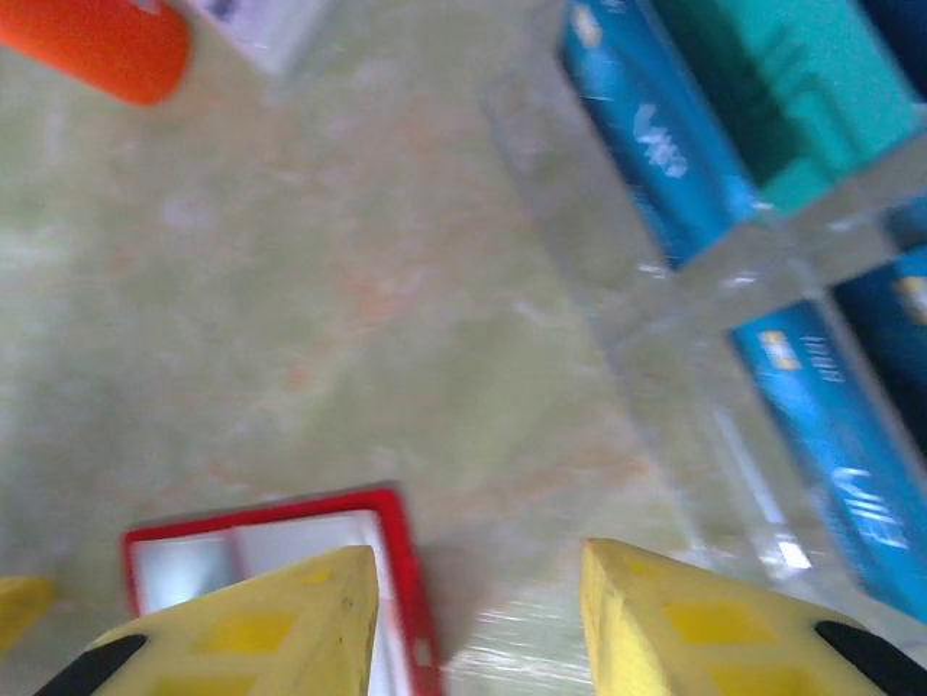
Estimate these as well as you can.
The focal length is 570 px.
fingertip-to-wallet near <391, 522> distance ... 154 mm
